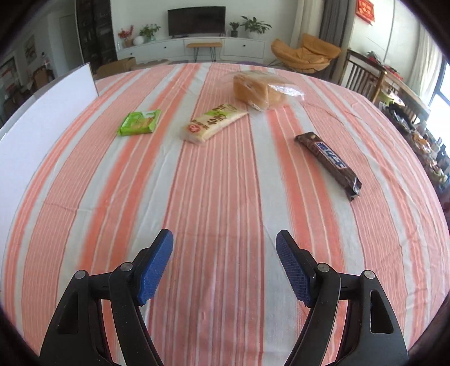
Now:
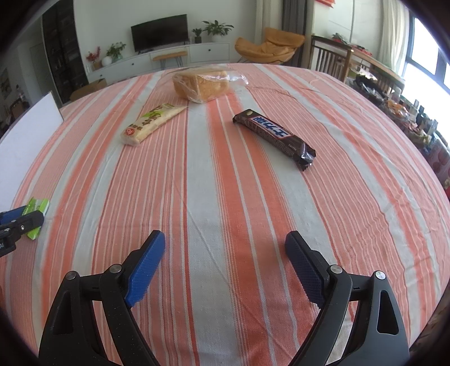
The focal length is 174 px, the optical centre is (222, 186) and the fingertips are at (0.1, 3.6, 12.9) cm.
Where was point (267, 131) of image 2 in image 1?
[328, 159]
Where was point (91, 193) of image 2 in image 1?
[147, 189]
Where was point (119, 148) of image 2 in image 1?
[179, 143]
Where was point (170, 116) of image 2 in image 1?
[233, 120]
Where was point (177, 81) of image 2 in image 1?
[241, 84]
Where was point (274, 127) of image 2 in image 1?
[334, 156]
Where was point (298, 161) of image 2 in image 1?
[349, 192]
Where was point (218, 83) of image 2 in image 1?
[279, 94]
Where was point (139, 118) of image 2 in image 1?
[200, 115]
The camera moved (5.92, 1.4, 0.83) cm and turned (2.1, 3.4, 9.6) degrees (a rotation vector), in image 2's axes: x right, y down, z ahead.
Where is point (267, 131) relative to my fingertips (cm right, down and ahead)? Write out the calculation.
Match in image 1: (328, 159)
Lens distortion: too large to triangulate
Estimated depth ~ 17.3 cm
Right of the camera ~ 4.8 cm
Down from the camera ~ -5.8 cm
From the fingertips = (right, down, depth) - fingertips = (4.8, -5.8, 17.3) - (0.1, 3.6, 12.9) = (4.7, -9.4, 4.4) cm
Between the fingers? no
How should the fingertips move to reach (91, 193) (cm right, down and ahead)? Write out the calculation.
Match in image 1: (147, 189)
Lens distortion: too large to triangulate
Estimated depth ~ 14.5 cm
Right of the camera ~ -13.9 cm
Down from the camera ~ 0.8 cm
From the fingertips = (right, down, depth) - fingertips = (-13.9, 0.8, 14.5) - (0.1, 3.6, 12.9) = (-14.0, -2.8, 1.6) cm
Between the fingers? no
